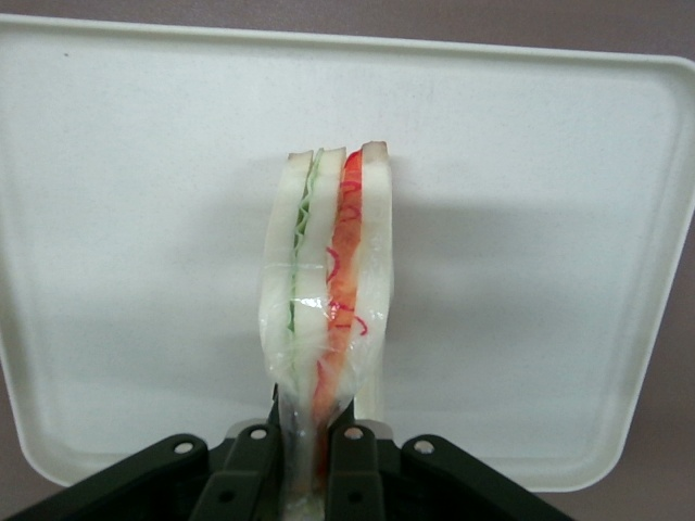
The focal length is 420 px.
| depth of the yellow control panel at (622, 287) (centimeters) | Not in view |
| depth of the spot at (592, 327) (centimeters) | 25 |
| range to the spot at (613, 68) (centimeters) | 21 |
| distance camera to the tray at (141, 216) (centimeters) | 23 |
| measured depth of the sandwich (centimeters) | 14 |
